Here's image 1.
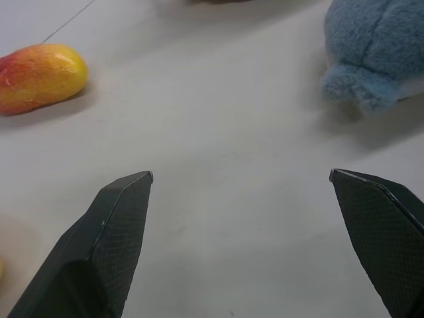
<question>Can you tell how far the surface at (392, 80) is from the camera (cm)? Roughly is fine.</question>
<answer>about 13 cm</answer>
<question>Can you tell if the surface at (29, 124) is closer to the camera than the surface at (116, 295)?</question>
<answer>nope</answer>
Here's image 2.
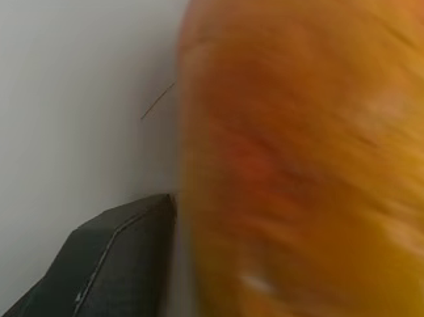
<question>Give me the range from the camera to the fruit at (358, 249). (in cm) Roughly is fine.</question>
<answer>about 6 cm</answer>
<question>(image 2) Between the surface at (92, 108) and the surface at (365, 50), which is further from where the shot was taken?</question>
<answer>the surface at (92, 108)</answer>
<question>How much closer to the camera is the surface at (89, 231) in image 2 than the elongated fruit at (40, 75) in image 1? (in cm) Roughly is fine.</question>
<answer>13 cm</answer>
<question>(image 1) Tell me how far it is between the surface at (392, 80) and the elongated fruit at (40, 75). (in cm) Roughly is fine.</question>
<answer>about 24 cm</answer>
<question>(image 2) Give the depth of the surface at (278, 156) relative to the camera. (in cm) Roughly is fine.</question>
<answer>about 6 cm</answer>
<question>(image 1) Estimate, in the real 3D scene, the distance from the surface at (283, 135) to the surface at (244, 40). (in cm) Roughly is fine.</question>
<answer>about 10 cm</answer>
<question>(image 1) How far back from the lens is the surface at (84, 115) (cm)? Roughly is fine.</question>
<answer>about 20 cm</answer>
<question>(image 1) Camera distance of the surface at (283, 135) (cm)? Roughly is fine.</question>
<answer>about 15 cm</answer>
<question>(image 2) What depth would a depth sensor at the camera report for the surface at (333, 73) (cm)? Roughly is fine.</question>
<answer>about 6 cm</answer>
